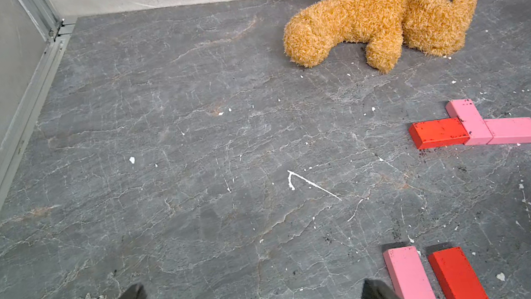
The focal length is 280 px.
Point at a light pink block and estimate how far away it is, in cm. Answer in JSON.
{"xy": [461, 109], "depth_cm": 36.6}
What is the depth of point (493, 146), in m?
0.349
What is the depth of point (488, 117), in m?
0.373
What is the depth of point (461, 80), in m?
0.411
